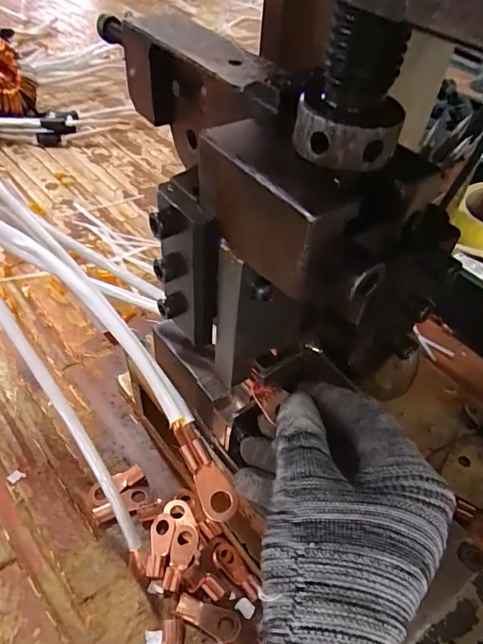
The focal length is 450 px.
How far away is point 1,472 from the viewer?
318 millimetres

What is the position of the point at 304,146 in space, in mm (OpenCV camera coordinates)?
(18, -46, 134)

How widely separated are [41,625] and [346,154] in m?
0.298

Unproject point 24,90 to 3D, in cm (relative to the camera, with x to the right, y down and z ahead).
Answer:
(-29.9, -30.7, 68.6)

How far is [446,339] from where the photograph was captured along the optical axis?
18.01 inches

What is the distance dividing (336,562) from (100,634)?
0.646 feet

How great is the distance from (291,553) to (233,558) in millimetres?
165

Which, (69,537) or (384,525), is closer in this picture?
(384,525)

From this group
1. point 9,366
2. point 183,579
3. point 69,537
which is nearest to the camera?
point 183,579

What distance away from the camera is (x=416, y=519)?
0.146m

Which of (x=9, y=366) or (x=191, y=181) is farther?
(x=9, y=366)

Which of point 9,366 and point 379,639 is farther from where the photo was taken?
point 9,366

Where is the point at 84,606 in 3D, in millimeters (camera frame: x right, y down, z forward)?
(-100, 181, 254)

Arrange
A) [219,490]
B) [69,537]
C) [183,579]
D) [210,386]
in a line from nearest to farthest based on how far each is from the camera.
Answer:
1. [219,490]
2. [210,386]
3. [183,579]
4. [69,537]

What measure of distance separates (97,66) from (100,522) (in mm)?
724

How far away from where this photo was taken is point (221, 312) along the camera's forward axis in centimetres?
18.7

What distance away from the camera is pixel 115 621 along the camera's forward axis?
25.0cm

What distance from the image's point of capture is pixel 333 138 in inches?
5.09

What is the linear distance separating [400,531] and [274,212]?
0.111 meters

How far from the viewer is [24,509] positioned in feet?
0.981

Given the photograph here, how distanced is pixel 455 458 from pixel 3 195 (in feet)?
1.144

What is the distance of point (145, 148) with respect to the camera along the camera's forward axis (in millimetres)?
698

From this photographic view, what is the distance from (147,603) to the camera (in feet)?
0.848
